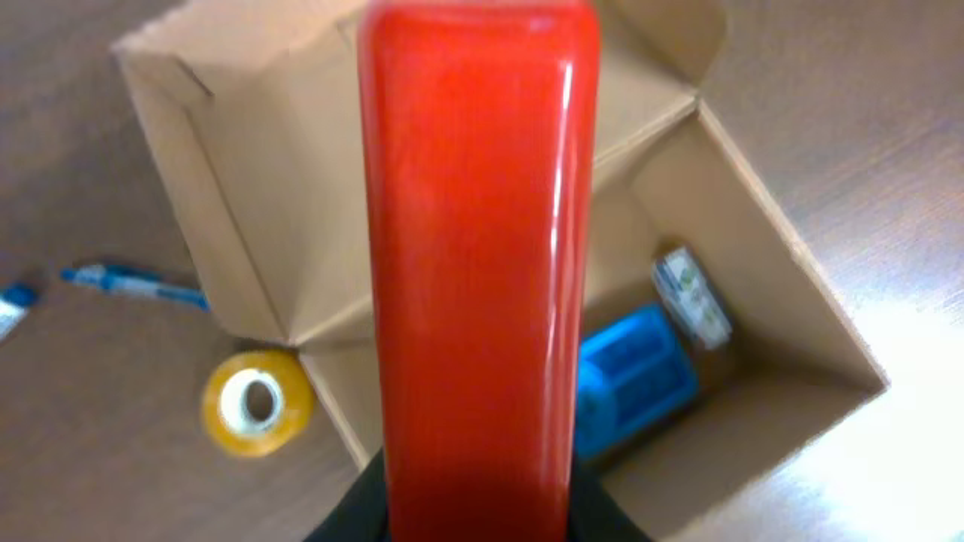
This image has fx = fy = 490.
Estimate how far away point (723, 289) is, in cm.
26.0
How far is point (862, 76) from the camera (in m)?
0.304
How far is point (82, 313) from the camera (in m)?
0.289
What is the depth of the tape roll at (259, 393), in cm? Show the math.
Physical size ~ 5.5 cm
Opposite edges: (233, 358), (278, 446)
Size in pixels = sqrt((278 - 233)**2 + (446 - 358)**2) = 99 px
Depth = focal length * physical size / size in pixels = 490 * 5.5 / 99 = 27.2 cm
